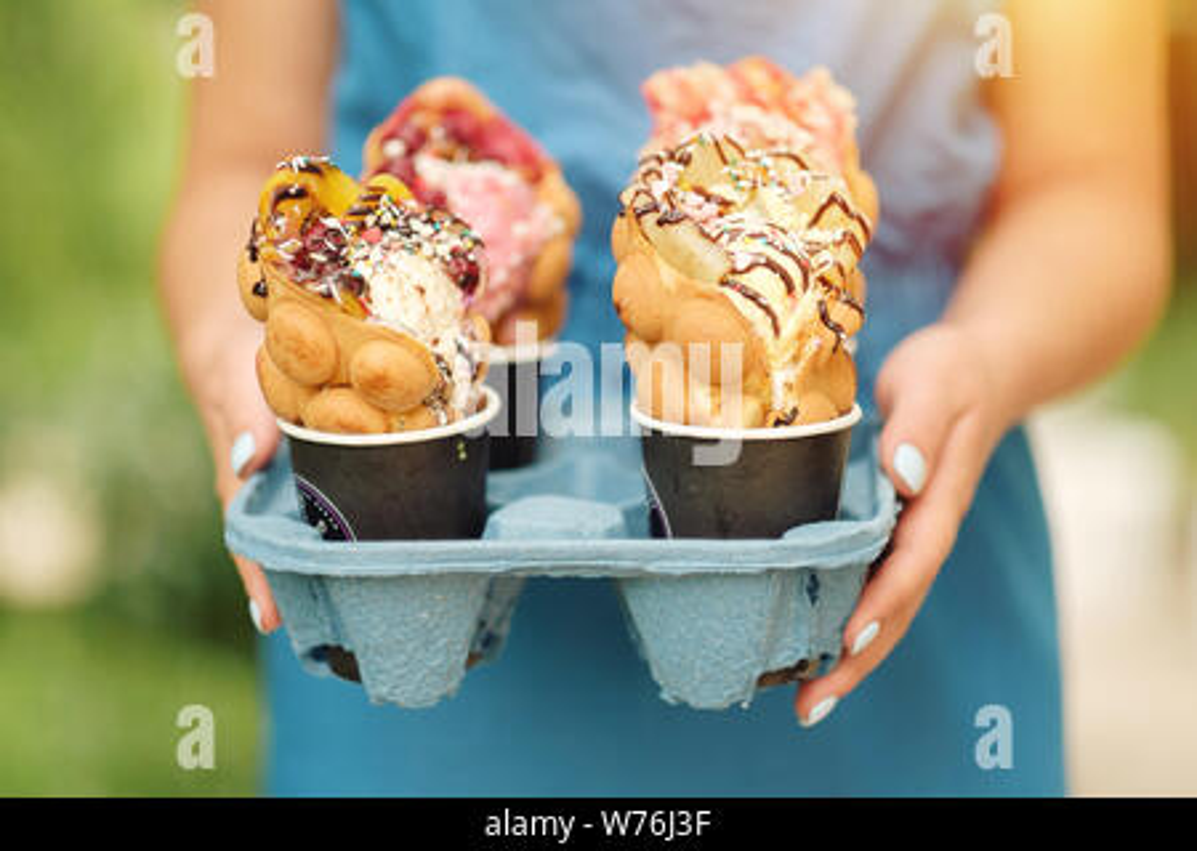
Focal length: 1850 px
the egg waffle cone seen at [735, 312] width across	0.09 m
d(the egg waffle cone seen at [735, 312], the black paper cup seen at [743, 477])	0.06 m
